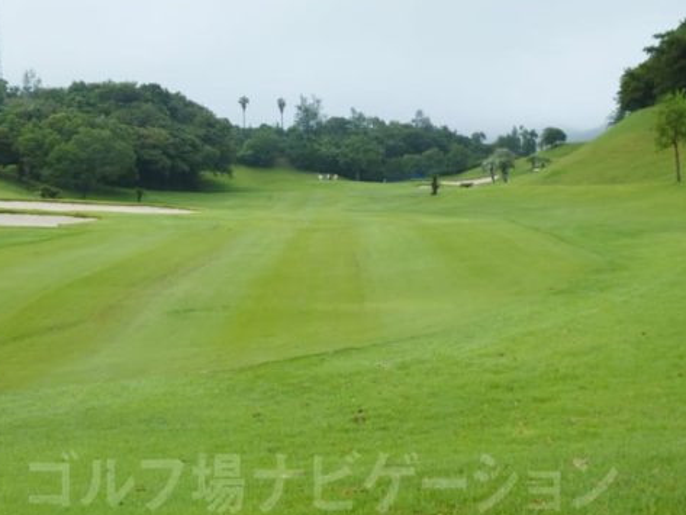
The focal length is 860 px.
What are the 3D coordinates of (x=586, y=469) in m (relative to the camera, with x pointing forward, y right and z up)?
(6.35, 1.80, -1.57)

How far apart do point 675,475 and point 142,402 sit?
18.9ft

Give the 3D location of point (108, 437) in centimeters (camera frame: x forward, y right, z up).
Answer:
(829, -230, -176)

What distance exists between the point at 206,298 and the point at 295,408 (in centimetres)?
811

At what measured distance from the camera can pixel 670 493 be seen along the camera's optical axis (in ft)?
18.8

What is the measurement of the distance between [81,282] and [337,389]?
429 inches

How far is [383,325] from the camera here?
1407 cm

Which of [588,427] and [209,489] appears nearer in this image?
[209,489]

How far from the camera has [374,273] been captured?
2041 centimetres

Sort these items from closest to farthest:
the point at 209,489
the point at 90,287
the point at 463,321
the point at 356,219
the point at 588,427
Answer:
the point at 209,489 < the point at 588,427 < the point at 463,321 < the point at 90,287 < the point at 356,219

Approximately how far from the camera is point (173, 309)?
1582cm

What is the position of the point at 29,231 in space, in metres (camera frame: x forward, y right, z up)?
(34.27, -12.64, 1.05)

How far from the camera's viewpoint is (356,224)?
35.9 metres

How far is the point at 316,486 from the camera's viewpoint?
6316 mm

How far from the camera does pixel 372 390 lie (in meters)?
9.70

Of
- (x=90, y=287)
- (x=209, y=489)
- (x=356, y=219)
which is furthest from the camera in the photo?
(x=356, y=219)

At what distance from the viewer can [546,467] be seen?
644 centimetres

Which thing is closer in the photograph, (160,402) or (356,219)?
(160,402)

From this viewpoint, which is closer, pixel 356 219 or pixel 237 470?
pixel 237 470

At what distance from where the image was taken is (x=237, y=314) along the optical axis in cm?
1542

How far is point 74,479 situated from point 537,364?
579cm

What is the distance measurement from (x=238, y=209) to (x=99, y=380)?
60658 millimetres

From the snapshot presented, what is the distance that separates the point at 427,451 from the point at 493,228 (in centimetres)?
2398
